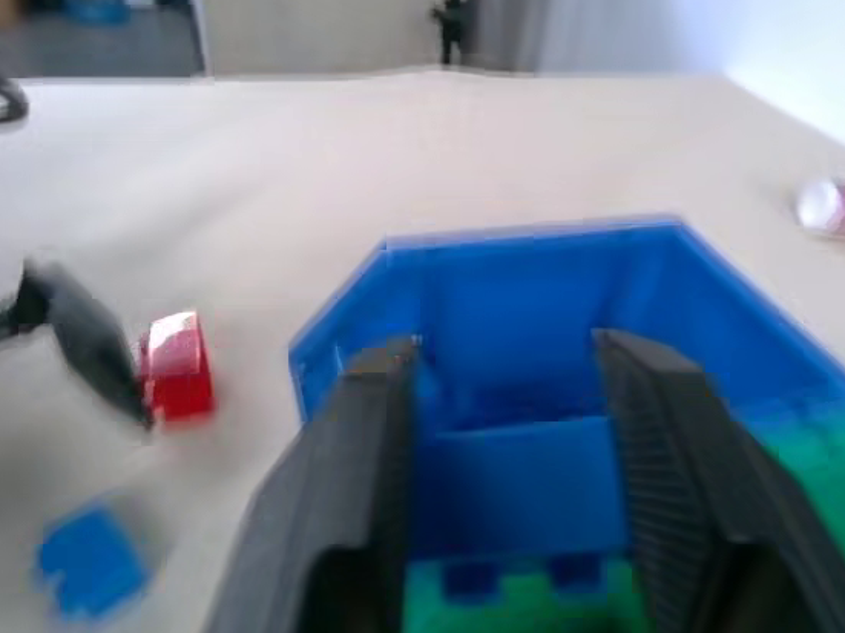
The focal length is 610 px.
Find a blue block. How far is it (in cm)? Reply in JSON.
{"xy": [91, 564], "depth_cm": 19.5}
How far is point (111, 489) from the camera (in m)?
0.232
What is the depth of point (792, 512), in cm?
6.2
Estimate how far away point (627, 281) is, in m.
0.279
